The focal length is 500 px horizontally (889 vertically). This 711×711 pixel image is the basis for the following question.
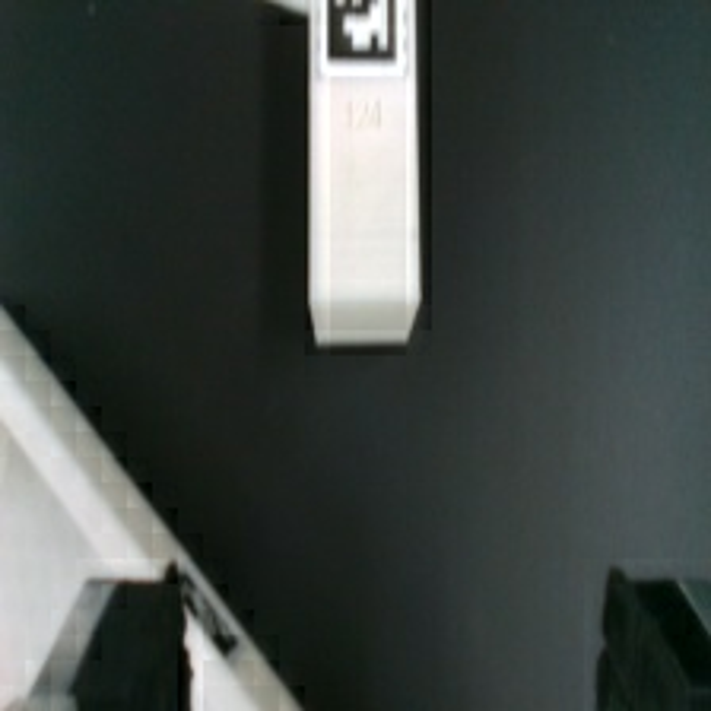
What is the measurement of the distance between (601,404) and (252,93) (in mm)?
130

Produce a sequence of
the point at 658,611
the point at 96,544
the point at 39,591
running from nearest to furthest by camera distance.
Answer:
the point at 658,611, the point at 96,544, the point at 39,591

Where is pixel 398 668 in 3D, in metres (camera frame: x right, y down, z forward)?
(0.012, 0.055, 0.154)

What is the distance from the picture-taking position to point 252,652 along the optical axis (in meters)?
0.149

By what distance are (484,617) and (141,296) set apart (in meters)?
0.123

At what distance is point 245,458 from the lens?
15.9 centimetres

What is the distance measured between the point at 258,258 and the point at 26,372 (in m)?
0.069

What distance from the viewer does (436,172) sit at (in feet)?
0.557

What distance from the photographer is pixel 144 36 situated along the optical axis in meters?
0.172

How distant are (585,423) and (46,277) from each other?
0.177 m

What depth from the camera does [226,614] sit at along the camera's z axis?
0.498 feet

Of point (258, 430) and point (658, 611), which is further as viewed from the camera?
point (258, 430)

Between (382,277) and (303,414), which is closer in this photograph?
(382,277)

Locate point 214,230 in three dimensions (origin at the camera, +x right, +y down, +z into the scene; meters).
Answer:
(-0.049, -0.022, 0.166)

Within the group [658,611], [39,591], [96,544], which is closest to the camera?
[658,611]

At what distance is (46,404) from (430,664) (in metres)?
0.120

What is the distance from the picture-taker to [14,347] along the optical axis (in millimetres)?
150

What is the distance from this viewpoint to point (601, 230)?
0.169 metres

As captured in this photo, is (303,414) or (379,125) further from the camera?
(303,414)

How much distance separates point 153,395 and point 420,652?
0.313 feet

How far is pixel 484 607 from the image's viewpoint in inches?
6.15

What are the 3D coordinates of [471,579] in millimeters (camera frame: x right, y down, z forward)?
(35, 40, 157)

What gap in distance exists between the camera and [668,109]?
0.570 feet
